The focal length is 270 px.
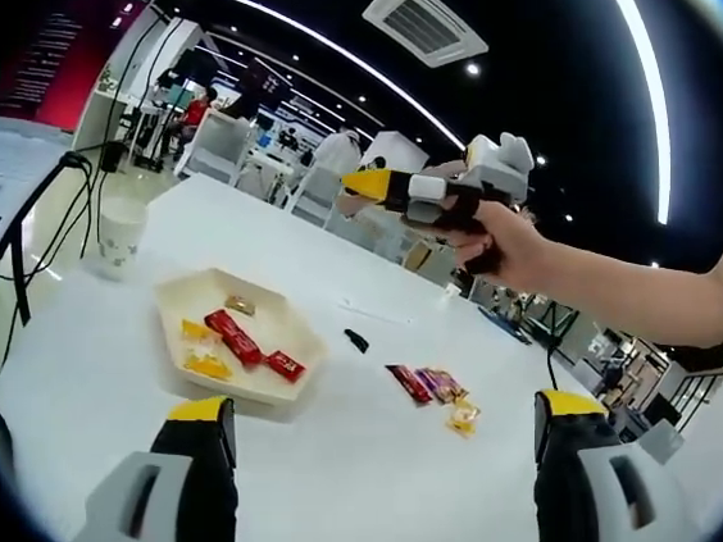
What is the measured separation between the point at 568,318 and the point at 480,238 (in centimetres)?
230.8

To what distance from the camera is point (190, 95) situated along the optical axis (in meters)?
2.413

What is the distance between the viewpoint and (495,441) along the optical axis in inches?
14.37

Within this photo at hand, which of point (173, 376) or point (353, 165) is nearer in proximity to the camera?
point (173, 376)

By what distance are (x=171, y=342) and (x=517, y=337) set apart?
1.669 meters

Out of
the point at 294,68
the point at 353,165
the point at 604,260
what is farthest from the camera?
the point at 294,68

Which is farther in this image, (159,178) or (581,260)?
(159,178)

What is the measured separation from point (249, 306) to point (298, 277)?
215mm

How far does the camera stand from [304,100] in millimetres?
5447

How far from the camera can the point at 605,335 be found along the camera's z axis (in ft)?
12.548

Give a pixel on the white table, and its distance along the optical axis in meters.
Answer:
(348, 406), 0.305 meters

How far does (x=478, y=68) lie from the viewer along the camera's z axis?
88.69 inches

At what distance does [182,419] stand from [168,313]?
0.232 meters

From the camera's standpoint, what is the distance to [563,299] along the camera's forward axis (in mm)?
213

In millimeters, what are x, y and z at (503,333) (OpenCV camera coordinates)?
(762, 342, 1291)

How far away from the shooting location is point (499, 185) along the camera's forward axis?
0.745 feet

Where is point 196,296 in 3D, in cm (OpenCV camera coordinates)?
(-21.6, 3.3, 30.6)

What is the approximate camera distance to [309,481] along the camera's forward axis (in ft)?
0.601
